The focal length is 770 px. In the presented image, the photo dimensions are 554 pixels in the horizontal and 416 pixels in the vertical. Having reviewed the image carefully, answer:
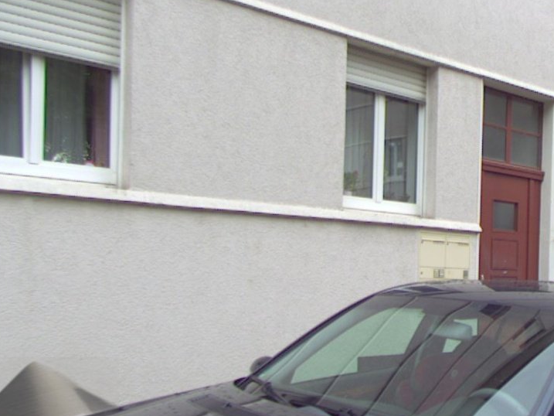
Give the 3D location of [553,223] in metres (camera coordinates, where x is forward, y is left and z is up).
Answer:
(8.82, -3.31, -0.16)

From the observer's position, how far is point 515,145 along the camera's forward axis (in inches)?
372

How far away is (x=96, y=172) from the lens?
19.4 feet

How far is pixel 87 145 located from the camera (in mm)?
6359

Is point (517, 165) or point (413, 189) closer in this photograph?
point (413, 189)

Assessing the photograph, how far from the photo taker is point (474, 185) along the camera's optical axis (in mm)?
8015

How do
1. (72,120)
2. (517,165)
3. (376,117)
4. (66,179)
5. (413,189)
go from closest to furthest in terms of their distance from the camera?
(66,179), (72,120), (376,117), (413,189), (517,165)

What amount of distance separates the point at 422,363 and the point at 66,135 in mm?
3666

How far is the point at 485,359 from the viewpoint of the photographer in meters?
3.52

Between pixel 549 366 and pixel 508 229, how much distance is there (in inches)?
174

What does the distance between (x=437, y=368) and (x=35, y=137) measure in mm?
3375

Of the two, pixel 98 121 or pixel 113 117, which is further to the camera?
pixel 98 121

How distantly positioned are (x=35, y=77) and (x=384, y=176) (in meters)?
3.56

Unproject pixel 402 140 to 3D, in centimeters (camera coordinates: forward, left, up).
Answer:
(878, -146, 75)

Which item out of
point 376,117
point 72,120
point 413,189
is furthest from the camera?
point 413,189

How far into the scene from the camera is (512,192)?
28.2ft

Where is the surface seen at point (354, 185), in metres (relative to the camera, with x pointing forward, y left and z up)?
(7.49, -0.77, 0.21)

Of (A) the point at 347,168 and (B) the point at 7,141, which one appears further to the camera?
(A) the point at 347,168

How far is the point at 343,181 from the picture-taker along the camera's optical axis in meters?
6.97

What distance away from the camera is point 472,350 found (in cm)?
363

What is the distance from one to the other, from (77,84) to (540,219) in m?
5.40

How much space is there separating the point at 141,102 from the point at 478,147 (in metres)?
3.75

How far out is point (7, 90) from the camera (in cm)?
606
